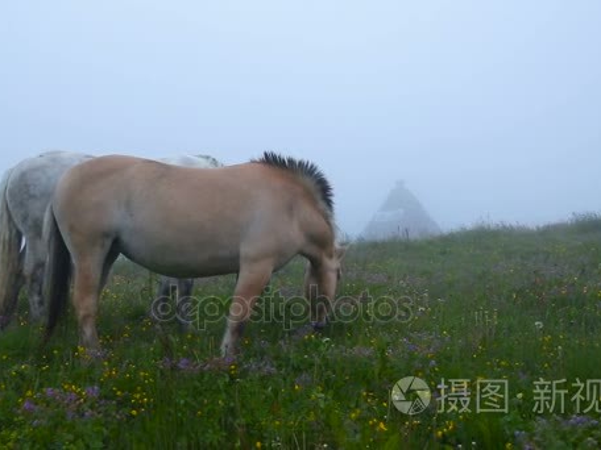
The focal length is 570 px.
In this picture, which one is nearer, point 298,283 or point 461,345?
point 461,345

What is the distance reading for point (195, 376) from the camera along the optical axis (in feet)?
13.5

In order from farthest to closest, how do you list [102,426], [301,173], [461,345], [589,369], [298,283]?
[298,283], [301,173], [461,345], [589,369], [102,426]

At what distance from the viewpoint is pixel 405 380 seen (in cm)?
414

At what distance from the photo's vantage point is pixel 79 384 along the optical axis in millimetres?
4218

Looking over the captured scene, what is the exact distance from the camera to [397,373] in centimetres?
431

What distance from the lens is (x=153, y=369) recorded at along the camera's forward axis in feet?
14.2

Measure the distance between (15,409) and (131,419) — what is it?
75 cm

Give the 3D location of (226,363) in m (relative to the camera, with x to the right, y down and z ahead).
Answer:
(-0.56, 1.05, 4.29)

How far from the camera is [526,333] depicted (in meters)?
5.53

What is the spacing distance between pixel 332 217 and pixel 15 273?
3.71 m

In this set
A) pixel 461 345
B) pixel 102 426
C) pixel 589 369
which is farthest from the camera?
pixel 461 345

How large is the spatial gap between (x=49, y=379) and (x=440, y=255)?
9.02 m

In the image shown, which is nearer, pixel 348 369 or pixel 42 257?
pixel 348 369

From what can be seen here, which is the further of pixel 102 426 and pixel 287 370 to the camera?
pixel 287 370

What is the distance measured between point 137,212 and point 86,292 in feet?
2.94

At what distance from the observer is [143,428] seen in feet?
11.9

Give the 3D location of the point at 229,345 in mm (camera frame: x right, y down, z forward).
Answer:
(-645, 1102, 5185)

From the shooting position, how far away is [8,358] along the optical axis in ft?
16.2

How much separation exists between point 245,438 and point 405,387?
125cm

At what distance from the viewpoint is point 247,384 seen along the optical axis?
400 centimetres

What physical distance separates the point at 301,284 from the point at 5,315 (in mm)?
4091

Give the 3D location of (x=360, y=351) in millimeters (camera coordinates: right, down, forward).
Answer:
(494, 1051, 4726)
